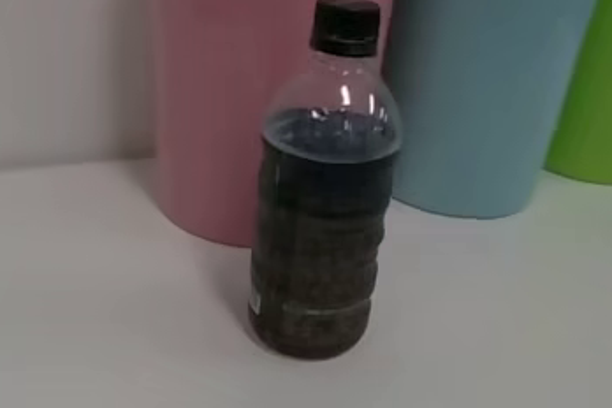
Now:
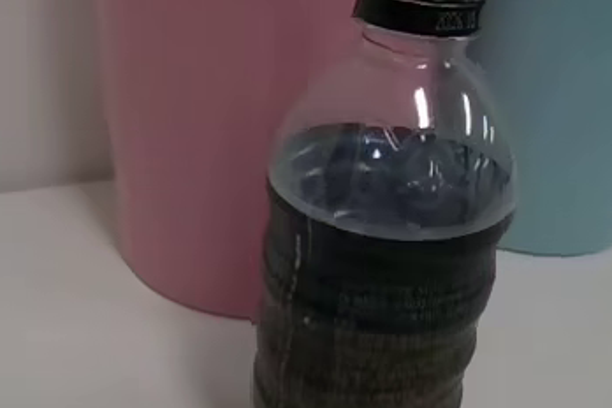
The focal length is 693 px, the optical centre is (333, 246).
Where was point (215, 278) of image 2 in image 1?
[225, 218]
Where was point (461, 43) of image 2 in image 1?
[366, 61]
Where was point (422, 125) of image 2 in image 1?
[344, 105]
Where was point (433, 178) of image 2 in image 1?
[347, 131]
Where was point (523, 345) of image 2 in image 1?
[434, 270]
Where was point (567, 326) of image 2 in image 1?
[468, 260]
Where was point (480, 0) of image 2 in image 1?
[373, 39]
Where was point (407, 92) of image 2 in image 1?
[337, 88]
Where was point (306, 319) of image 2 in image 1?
[280, 212]
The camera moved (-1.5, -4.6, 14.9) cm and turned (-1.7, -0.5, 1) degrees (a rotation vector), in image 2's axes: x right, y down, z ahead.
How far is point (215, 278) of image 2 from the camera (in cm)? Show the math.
In image 1: (225, 218)
Lens distortion: small
With the camera's turn undone = (225, 218) rotated by (1.7, 0.5, -1) degrees = (230, 199)
Shift in y = 199 − 278 = -79 px
Pixels from centre = 199 − 246 = -47 px
Depth = (focal length × move down − pixels from centre × move ahead) ÷ shift = (693 × (-4.6) − (-47) × 14.9) ÷ (-79) = (-3187.8 − (-700.3)) ÷ (-79) = -2487.5 ÷ (-79) = 31.5 cm
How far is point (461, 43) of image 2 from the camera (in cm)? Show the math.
In image 1: (366, 61)
Lens distortion: small
With the camera's turn undone = (366, 61) rotated by (1.7, 0.5, -1) degrees = (369, 38)
Shift in x = 369 − 461 = -92 px
Pixels from centre = 369 − 333 = 36 px
Depth = (focal length × move right − pixels from centre × move ahead) ÷ shift = (693 × (-1.5) − 36 × 14.9) ÷ (-92) = (-1039.5 − 536.4) ÷ (-92) = -1575.9 ÷ (-92) = 17.1 cm
